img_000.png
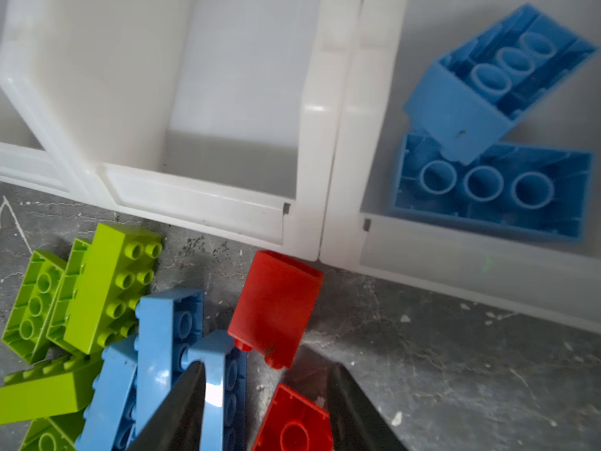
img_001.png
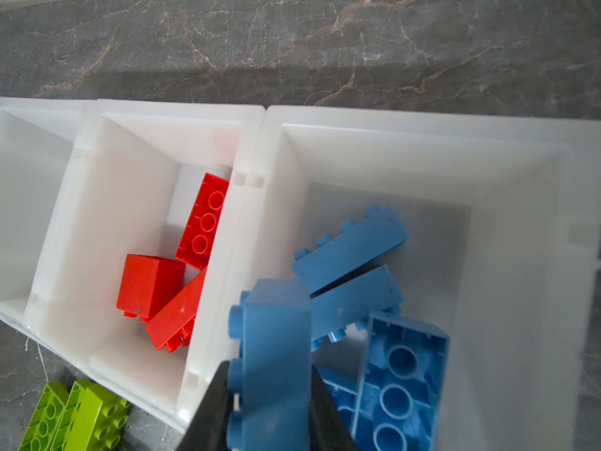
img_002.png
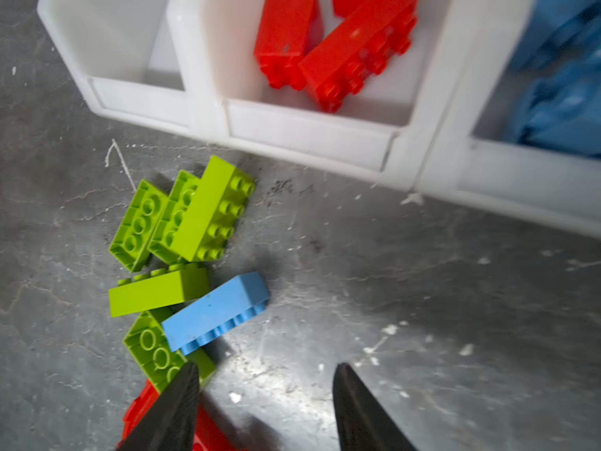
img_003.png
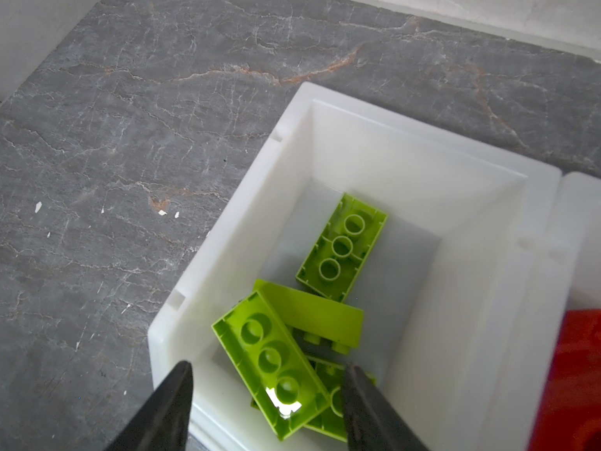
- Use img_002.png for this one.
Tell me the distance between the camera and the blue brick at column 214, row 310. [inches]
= 6.0
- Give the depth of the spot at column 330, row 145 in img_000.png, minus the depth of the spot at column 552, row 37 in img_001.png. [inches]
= -4.0
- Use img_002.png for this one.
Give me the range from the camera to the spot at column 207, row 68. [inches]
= 5.1
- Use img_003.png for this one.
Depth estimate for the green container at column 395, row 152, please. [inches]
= 5.6
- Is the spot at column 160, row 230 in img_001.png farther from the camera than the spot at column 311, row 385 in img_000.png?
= yes
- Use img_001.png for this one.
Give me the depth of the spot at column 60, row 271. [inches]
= 5.5
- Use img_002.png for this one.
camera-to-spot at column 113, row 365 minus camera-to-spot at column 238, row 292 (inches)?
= 2.1
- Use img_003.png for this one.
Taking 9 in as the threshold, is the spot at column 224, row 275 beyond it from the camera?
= no
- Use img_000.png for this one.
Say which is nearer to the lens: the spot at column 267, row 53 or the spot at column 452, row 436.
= spot at column 452, row 436
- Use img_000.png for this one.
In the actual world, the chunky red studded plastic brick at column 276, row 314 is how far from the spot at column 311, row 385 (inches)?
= 2.1
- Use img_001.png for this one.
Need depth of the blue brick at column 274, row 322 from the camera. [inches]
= 2.9
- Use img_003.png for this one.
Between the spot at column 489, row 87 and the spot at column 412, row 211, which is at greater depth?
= spot at column 489, row 87
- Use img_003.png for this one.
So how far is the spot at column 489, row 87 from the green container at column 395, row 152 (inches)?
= 6.0
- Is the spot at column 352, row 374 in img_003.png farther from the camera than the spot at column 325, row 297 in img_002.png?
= no
